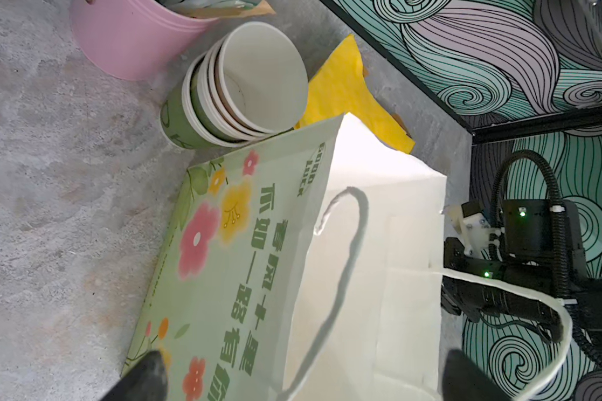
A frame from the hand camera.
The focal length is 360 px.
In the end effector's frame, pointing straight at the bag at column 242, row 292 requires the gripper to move down.
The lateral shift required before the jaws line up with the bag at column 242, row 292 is 41 millimeters to the left.
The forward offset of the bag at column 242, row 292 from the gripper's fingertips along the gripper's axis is 111 millimeters.
